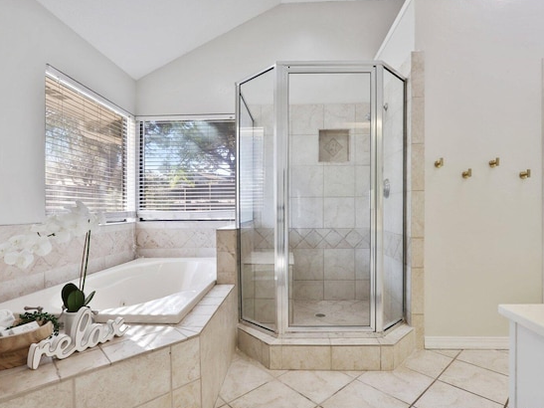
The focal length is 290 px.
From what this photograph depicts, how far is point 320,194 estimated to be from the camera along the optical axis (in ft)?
7.12

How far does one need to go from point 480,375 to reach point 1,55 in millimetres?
3208

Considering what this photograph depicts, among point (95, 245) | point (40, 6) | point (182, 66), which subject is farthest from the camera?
point (182, 66)

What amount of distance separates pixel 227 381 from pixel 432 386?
1106 mm

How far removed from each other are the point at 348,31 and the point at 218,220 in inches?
88.8

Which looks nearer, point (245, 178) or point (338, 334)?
point (338, 334)

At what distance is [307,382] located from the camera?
5.16 feet

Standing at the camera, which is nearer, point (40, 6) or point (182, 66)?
point (40, 6)

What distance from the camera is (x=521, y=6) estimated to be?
1902 millimetres

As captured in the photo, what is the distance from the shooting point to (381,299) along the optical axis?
6.00ft

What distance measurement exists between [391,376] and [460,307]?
0.73 metres

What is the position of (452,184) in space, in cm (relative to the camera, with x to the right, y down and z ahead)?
(121, -13, 192)

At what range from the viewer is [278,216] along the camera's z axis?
71.6 inches

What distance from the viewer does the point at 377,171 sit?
1.83 metres

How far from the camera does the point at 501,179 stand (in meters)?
1.90

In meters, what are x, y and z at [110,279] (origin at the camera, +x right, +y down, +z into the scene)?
(-1.20, 0.56, 2.15)

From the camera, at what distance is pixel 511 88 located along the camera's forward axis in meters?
1.90

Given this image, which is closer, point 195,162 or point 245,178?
point 245,178

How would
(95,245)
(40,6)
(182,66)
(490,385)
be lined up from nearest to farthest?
(490,385) < (40,6) < (95,245) < (182,66)

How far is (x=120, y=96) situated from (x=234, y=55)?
1.13 m

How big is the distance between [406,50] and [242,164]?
1.45 m

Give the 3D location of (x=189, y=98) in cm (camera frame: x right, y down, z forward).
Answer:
(-81, -104, 284)

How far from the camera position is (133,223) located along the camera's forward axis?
2.81 metres
